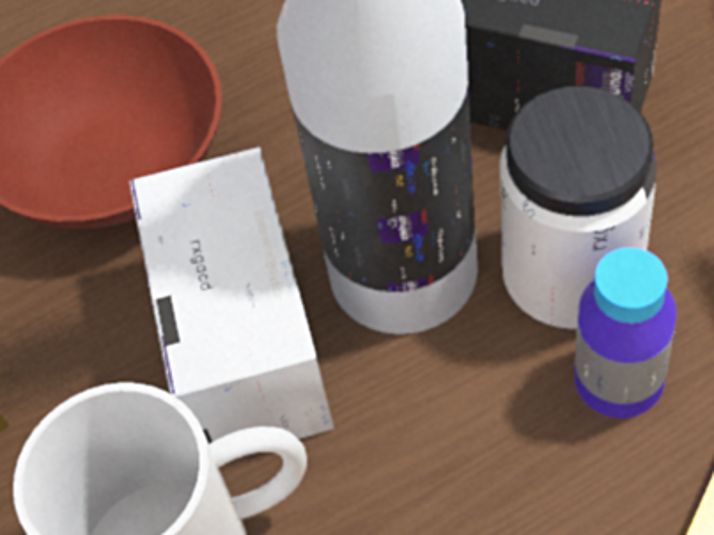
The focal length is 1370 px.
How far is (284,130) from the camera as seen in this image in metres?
0.76

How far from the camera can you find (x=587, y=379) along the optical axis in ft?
2.09

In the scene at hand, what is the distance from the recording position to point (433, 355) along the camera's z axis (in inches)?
26.70

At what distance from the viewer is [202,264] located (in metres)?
0.63

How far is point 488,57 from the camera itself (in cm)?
70.0
